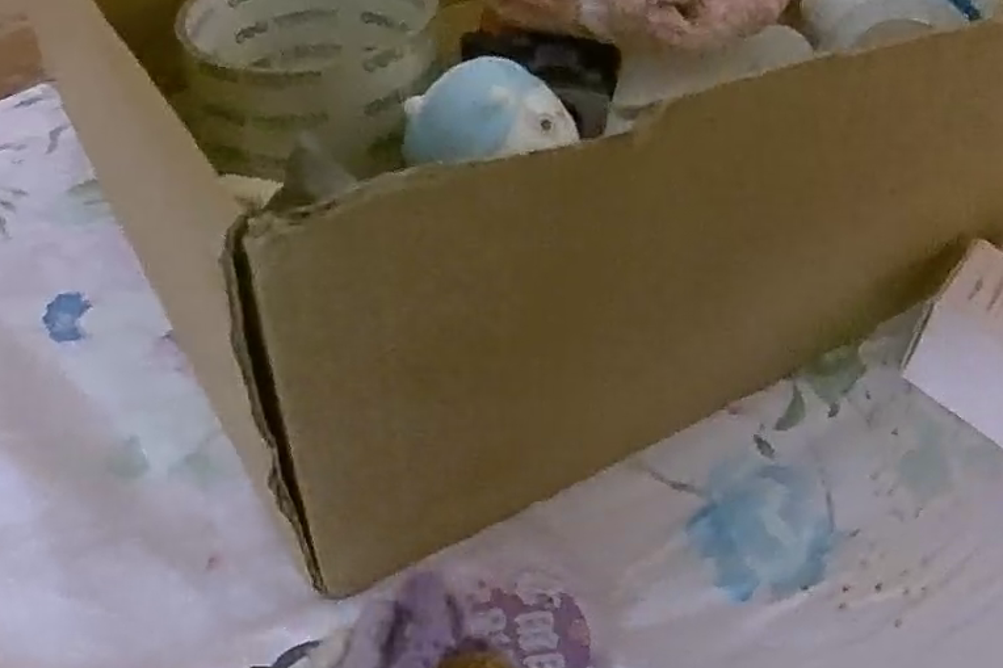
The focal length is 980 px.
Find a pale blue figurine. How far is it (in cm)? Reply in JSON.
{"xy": [483, 106], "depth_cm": 24.6}
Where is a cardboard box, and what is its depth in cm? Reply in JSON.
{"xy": [418, 356], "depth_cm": 15.8}
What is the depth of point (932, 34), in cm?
15.2
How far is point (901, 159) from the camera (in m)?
0.182
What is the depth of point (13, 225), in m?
0.291
